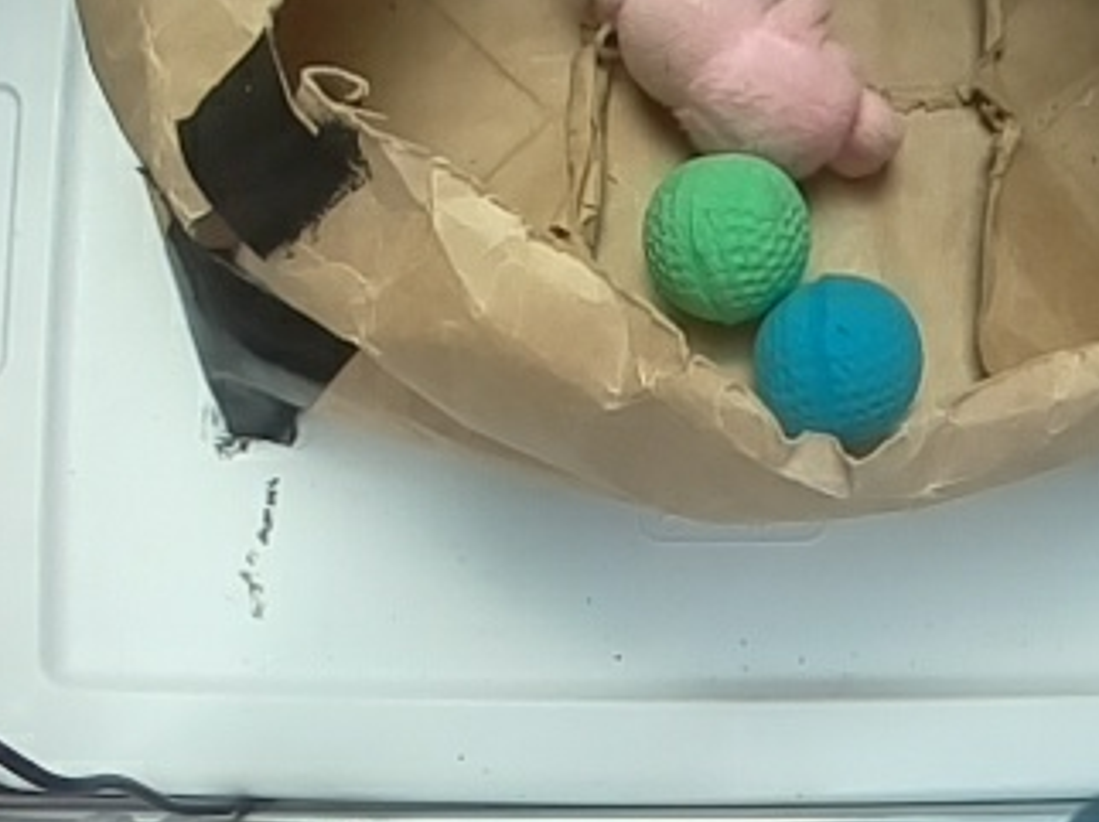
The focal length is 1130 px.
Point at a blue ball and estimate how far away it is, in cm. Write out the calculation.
Position in the image: (834, 342)
Opposite edges: (760, 340), (919, 379)
Size in pixels = sqrt((919 - 760)**2 + (379 - 340)**2) = 164 px
Real size ~ 3.9 cm
Depth = focal length * real size / size in pixels = 1130 * 3.9 / 164 = 26.9 cm
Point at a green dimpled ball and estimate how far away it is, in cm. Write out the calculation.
Position in the image: (728, 216)
Opposite edges: (726, 155), (726, 322)
Size in pixels = 322 - 155 = 167 px
Real size ~ 4.0 cm
Depth = focal length * real size / size in pixels = 1130 * 4.0 / 167 = 27.1 cm
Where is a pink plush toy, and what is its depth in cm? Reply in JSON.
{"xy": [738, 52], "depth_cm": 26.6}
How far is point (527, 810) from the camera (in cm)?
28.9
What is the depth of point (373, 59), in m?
0.306
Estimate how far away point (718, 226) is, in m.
0.266
